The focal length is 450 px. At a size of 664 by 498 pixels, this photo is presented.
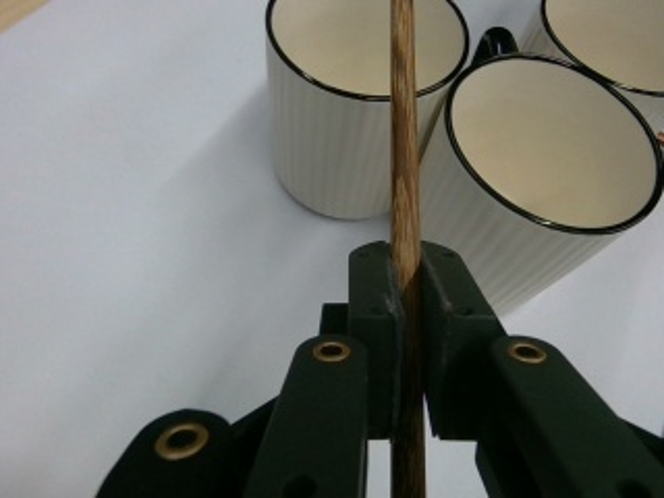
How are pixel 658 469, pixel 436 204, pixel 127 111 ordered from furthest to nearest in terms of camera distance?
pixel 127 111 > pixel 436 204 > pixel 658 469

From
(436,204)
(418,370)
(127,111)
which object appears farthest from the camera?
(127,111)

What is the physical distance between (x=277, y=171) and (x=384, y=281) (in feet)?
0.59

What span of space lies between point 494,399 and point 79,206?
0.799 feet

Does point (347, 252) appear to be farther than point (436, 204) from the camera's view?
Yes

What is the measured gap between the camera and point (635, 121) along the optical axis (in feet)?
0.58

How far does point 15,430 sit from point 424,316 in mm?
196

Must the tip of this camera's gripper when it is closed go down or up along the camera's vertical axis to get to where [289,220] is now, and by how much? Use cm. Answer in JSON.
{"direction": "up", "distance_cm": 2.3}

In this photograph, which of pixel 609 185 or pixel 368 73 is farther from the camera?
pixel 368 73

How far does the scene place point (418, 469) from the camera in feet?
0.27

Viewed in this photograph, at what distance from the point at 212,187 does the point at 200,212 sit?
0.67 inches

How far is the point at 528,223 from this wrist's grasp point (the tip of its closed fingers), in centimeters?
6.5

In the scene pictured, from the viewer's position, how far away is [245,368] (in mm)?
214

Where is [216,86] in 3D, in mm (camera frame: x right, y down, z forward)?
(-73, -104, 293)

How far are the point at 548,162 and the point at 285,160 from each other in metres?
0.13

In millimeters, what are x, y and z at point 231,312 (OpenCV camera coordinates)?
(-49, 31, 225)

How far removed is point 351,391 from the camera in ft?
0.20

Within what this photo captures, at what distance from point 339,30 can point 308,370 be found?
208mm

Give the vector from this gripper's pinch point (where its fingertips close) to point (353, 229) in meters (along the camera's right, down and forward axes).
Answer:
(-0.005, -0.018, 0.139)

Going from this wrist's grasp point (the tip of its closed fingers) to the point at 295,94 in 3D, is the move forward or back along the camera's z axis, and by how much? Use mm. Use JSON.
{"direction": "forward", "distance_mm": 68}

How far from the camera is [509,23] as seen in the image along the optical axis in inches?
13.86

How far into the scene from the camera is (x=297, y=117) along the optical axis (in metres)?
0.19

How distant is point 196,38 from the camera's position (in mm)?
312

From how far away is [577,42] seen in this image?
24.1cm

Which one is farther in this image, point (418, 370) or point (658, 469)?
point (418, 370)

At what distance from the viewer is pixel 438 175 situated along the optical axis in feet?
0.58

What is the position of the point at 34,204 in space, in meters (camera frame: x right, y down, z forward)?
(-0.156, -0.023, 0.245)
